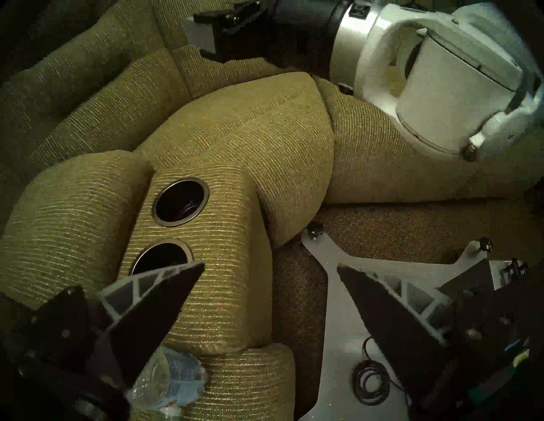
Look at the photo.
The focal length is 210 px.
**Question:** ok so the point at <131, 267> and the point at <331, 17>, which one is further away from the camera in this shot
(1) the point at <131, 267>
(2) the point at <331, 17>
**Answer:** 1

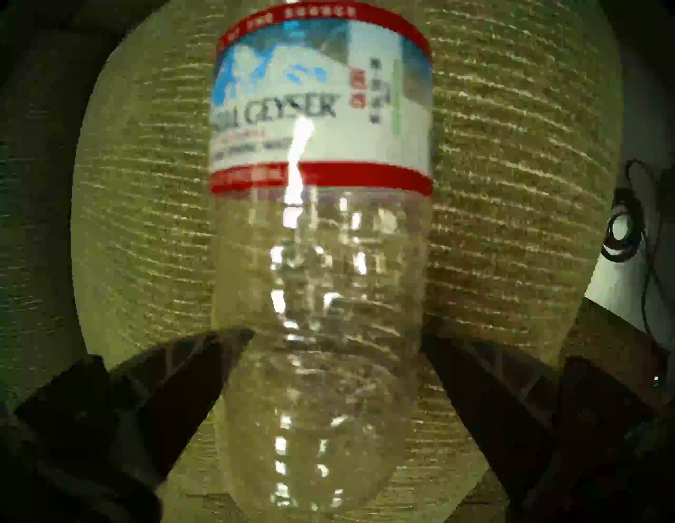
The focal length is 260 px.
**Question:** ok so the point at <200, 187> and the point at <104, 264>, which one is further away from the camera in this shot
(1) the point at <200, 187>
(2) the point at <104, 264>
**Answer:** 2

